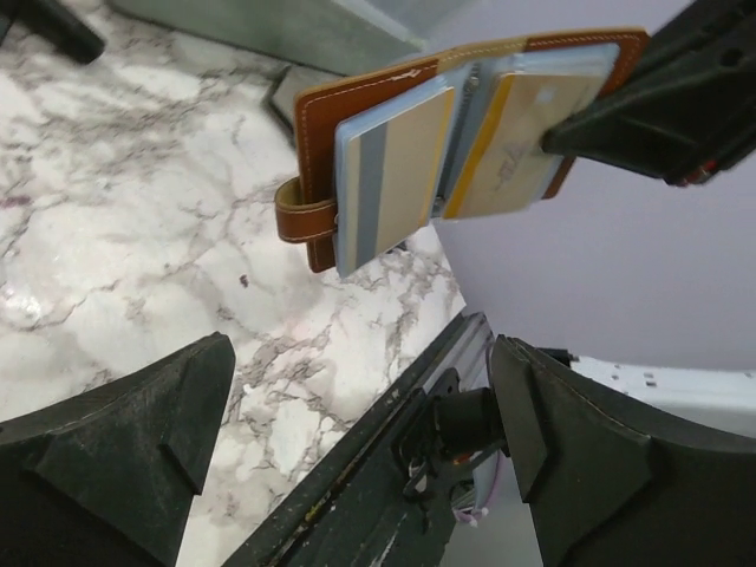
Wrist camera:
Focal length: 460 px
1. How far must I push the gripper forward so the fingertips line up with the leather located at <305, 203>?
67 mm
2. Whether the leather located at <305, 203> is to the gripper's right.
No
